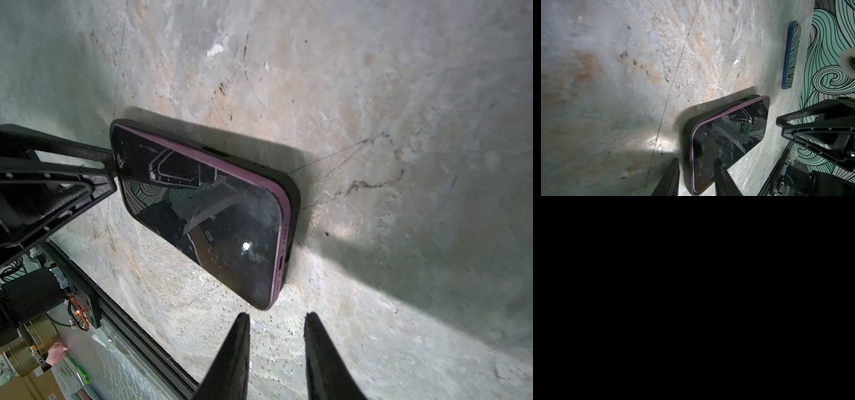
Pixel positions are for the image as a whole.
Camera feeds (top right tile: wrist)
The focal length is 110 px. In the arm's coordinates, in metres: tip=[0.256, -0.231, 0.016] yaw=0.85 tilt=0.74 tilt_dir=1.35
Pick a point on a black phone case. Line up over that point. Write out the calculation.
Black phone case: at (687, 135)
Going straight down, the gripper lands at: (694, 164)
Offset right in the picture ≈ -0.003 m
Offset up in the picture ≈ 0.024 m
Picture right, in the arm's axes = (cos(yaw), sin(yaw)) = (cos(0.85), sin(0.85)) = (0.660, 0.751)
Picture up, in the arm's axes = (-sin(yaw), cos(yaw)) = (-0.751, 0.660)
Move = offset right * picture right + offset up * picture up = -0.003 * (0.660, 0.751) + 0.024 * (-0.751, 0.660) = (-0.020, 0.014) m
Goal = tip + move = (0.256, -0.231) + (-0.020, 0.014) = (0.236, -0.217) m
Distance to move = sqrt((-0.020)^2 + 0.014^2) = 0.024 m
Lined up before the move (within 0.02 m)? 0.024 >= 0.02, so no
